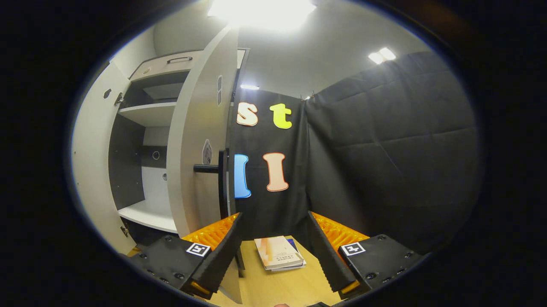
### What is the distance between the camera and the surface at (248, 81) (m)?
1.043

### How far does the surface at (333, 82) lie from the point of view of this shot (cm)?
100.3

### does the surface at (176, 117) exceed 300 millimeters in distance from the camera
No

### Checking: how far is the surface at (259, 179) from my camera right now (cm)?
86.4

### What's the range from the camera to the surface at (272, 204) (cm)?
87.9

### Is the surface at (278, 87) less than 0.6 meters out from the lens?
No

